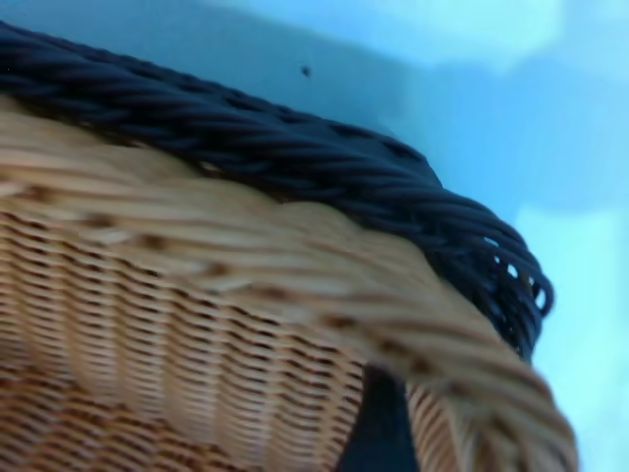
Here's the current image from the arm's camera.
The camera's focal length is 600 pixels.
### What depth would a depth sensor at the camera report for the spot at 76,27? In inches, please.
About 10.4 inches.

### Please determine how far apart the spot at 76,27 and the spot at 462,165 are. In inches, please.
About 7.0 inches.

### what is distance of the spot at 301,56 to the camera
In inches, please.
About 9.9 inches.

### How much further from the lens than the spot at 371,70 is the spot at 547,346? In inches, please.
About 1.5 inches.

### what depth is the spot at 215,34 at
In inches, please.
About 10.1 inches.

